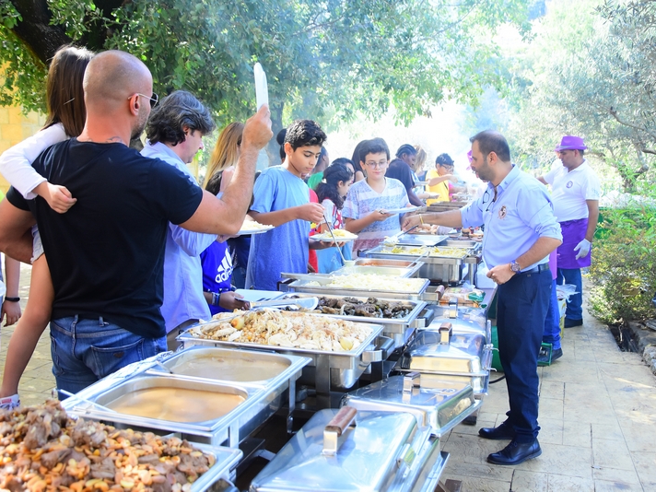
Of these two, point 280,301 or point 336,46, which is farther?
point 336,46

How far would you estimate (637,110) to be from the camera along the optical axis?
836 cm

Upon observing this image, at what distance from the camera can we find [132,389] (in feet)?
4.79

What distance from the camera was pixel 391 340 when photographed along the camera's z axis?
2.07m

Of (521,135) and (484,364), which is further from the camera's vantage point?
(521,135)

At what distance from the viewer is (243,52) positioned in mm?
5311

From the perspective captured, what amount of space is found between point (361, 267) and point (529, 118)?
531 inches

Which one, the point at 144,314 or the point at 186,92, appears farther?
the point at 186,92

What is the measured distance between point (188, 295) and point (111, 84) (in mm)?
857

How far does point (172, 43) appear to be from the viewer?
4764 millimetres

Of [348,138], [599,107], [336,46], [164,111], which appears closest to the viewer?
[164,111]

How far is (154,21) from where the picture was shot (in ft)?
14.4

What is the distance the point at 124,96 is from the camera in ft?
5.22

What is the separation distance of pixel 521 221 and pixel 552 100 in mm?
9323

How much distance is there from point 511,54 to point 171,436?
62.9 feet

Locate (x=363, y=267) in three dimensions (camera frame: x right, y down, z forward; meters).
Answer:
(0.21, 0.13, 3.36)

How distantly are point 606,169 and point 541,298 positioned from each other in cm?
1088

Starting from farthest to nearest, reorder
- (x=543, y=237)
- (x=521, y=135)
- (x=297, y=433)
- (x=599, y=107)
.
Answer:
1. (x=521, y=135)
2. (x=599, y=107)
3. (x=543, y=237)
4. (x=297, y=433)

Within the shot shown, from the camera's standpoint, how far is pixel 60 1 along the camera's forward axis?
13.5ft

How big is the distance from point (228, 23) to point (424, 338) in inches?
152

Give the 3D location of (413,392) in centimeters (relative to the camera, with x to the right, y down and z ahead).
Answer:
(28, 47, 181)

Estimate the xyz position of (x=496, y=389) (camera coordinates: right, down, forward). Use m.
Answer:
(1.25, 1.06, 4.12)

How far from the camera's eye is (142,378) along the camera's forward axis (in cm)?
148
